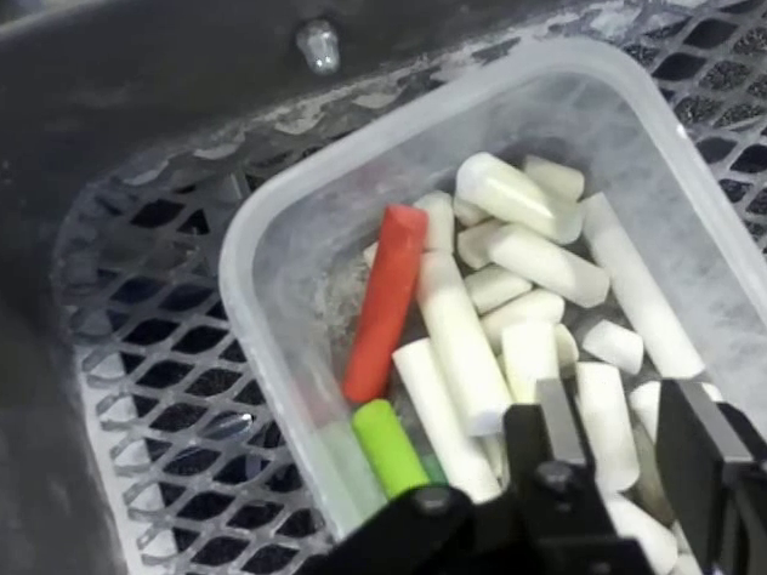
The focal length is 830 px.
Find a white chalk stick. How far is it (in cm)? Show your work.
Pixel: (524, 254)
Opposite edges: (492, 236), (607, 294)
Size in the image = √((607 - 492)² + (294 - 236)²) = 129 px
Real size ≈ 2.9 cm
Distance = focal length × real size / size in the image = 830 × 2.9 / 129 = 18.7 cm
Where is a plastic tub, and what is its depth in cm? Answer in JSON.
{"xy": [562, 102], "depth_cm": 17.2}
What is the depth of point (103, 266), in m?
0.198
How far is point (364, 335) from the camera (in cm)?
17.8
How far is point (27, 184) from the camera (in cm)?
17.8
